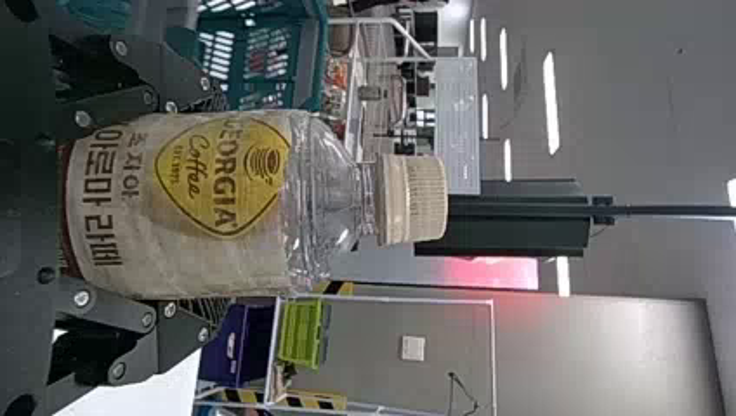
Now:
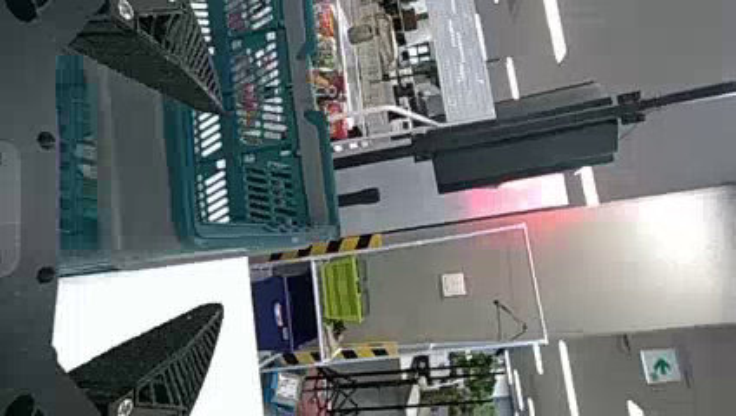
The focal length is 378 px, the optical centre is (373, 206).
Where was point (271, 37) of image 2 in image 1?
[280, 87]
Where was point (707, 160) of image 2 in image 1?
[672, 273]
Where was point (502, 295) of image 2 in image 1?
[460, 369]
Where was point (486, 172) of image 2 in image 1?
[463, 244]
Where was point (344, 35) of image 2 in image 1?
[355, 90]
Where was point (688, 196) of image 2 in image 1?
[650, 304]
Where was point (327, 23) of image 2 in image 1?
[341, 77]
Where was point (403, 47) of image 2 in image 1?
[412, 109]
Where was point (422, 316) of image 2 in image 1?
[376, 375]
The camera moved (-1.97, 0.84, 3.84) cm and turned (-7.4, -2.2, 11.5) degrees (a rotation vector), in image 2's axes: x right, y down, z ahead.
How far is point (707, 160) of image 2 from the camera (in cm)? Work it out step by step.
In image 1: (672, 273)
Lens distortion: small
Corrected for the turn = (672, 273) rotated by (7.4, 2.2, -11.5) degrees = (698, 161)
Disparity in x = 698 - 707 = -9 px, too small to triangulate
Depth by eye: about 215.6 cm
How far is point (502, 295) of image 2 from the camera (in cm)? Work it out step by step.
In image 1: (460, 369)
Lens distortion: small
Corrected for the turn = (460, 369) rotated by (7.4, 2.2, -11.5) degrees = (496, 295)
Disparity in x = 496 - 502 = -6 px, too small to triangulate
Depth by eye: about 209.2 cm
